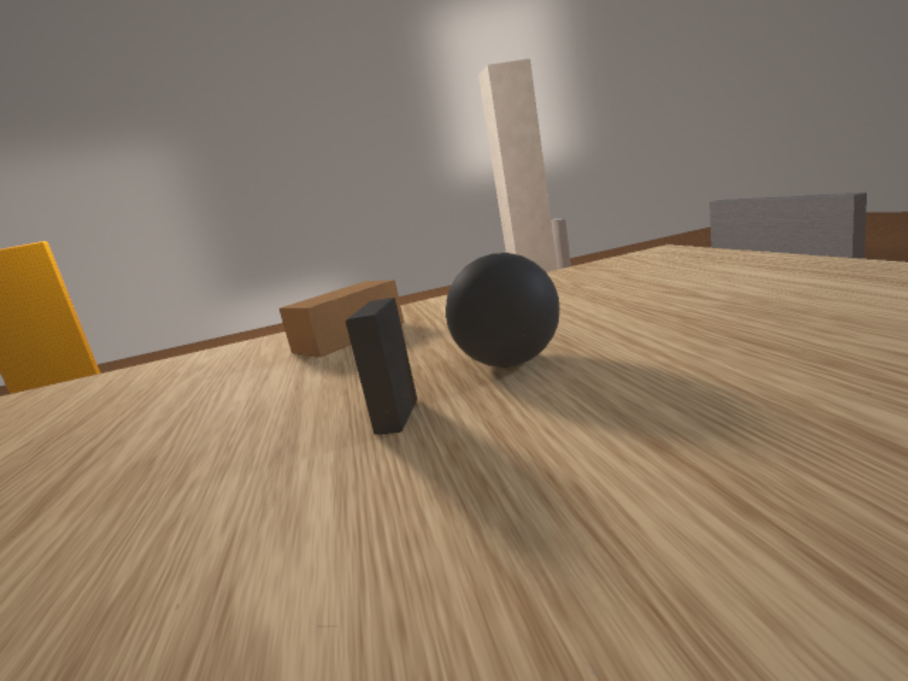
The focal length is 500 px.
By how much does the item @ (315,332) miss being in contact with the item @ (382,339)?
0.144 m
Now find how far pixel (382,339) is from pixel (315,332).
0.184 m
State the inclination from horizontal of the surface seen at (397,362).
90 deg
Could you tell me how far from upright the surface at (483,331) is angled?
4 deg
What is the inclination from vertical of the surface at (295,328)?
0 deg
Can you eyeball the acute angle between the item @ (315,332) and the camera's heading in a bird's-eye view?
44 deg
